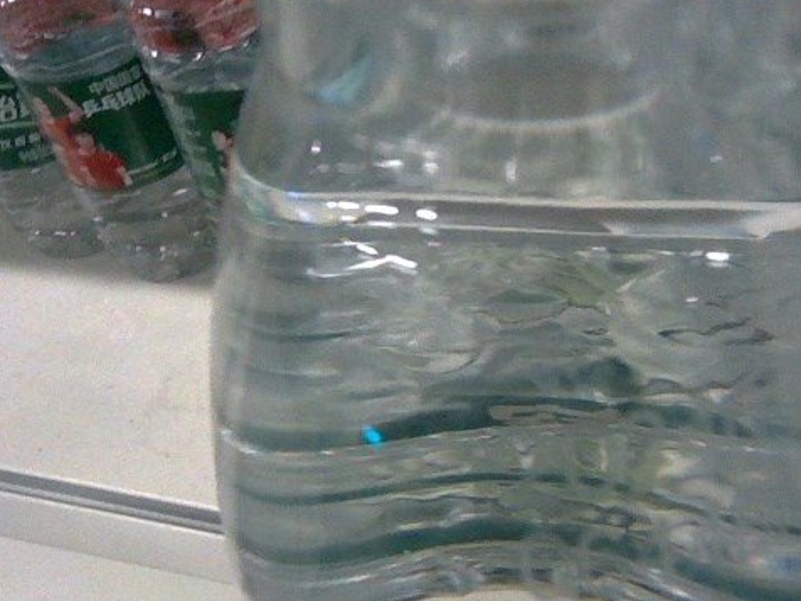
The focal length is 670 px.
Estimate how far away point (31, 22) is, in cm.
25.1
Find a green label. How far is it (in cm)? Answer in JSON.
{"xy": [105, 123], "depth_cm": 28.1}
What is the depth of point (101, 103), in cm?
27.5
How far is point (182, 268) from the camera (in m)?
0.346
